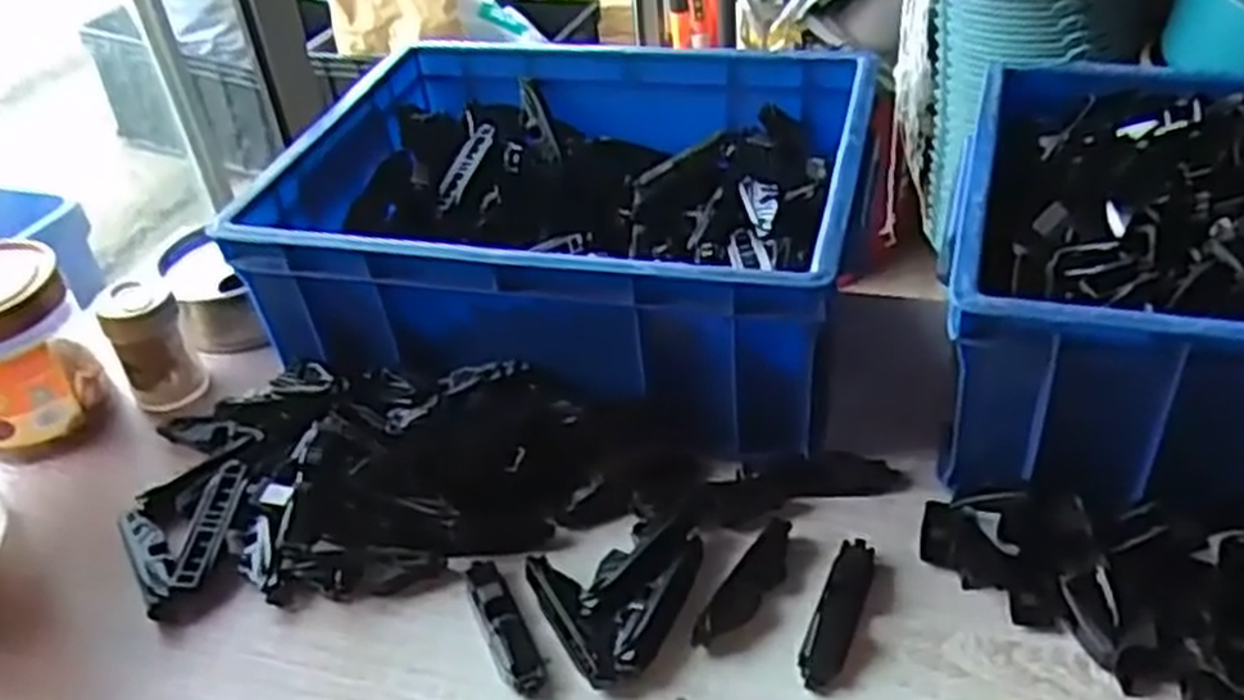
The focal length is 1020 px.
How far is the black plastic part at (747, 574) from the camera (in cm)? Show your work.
Opposite edges: (790, 521), (693, 645)
True span ≈ 7.4 cm
Span in the image = √((790 − 693)² + (645 − 521)²) = 157 px
Distance from the camera = focal length × true span / span in the image = 1020 × 7.4 / 157 = 48.1 cm
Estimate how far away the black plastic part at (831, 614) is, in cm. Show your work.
Opposite edges: (863, 539), (809, 689)
True span ≈ 7.4 cm
Span in the image = √((863 − 809)² + (689 − 539)²) = 159 px
Distance from the camera = focal length × true span / span in the image = 1020 × 7.4 / 159 = 47.5 cm
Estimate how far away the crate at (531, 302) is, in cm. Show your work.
Opposite edges: (216, 220), (830, 315)
True span ≈ 39.1 cm
Span in the image = √((830 − 216)² + (315 − 220)²) = 621 px
Distance from the camera = focal length × true span / span in the image = 1020 × 39.1 / 621 = 64.2 cm
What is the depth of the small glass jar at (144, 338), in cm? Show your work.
Opposite edges: (122, 281), (183, 407)
True span ≈ 8.8 cm
Span in the image = √((183 − 122)² + (407 − 281)²) = 140 px
Distance from the camera = focal length × true span / span in the image = 1020 × 8.8 / 140 = 64.1 cm
